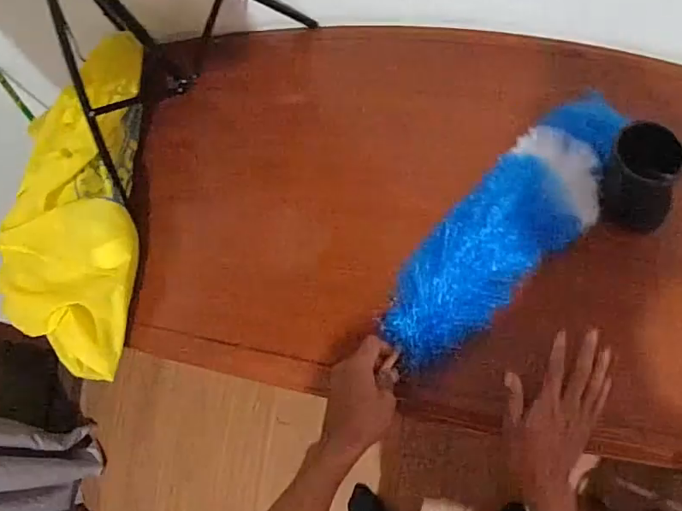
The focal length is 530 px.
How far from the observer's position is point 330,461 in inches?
19.79

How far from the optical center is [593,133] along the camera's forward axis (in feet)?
1.91

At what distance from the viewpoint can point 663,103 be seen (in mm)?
618

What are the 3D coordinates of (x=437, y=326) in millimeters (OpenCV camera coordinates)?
(108, 79, 577)

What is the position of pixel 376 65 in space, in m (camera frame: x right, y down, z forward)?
(0.043, -0.307, 0.813)

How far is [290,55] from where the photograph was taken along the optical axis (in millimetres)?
869

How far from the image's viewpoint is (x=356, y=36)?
83.0 cm

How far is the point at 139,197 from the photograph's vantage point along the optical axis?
861mm

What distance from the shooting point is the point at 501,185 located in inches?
23.87

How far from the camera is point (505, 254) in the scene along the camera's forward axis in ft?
1.90

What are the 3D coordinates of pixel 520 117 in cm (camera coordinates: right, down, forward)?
(25.9, -21.9, 75.5)

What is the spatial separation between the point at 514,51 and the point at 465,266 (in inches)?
15.53

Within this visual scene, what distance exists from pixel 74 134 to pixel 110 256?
233 millimetres

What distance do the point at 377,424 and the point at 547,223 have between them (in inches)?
11.86

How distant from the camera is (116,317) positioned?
0.76m
